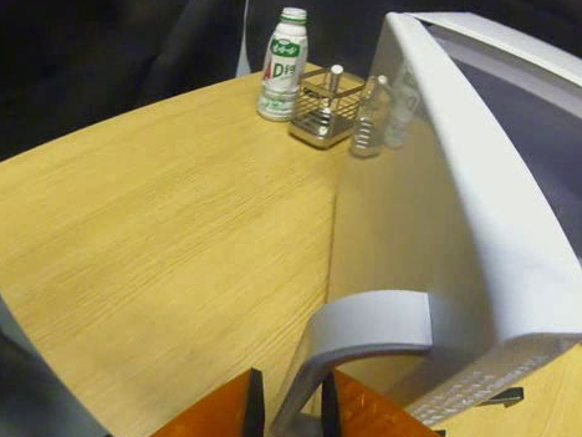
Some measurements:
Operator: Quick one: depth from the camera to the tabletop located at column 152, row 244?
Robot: Approx. 38.5 centimetres.
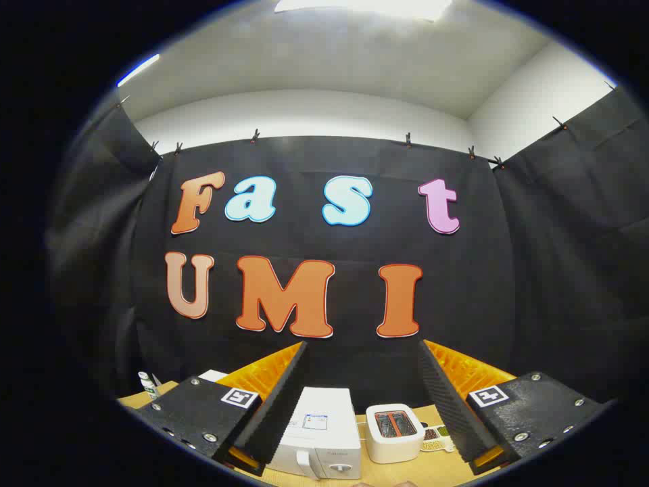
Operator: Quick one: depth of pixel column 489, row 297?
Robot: Approx. 62.1 centimetres.
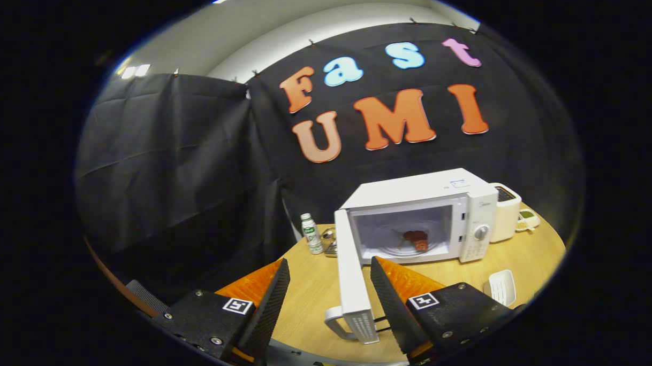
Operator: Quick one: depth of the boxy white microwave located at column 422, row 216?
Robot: Approx. 55.7 centimetres.
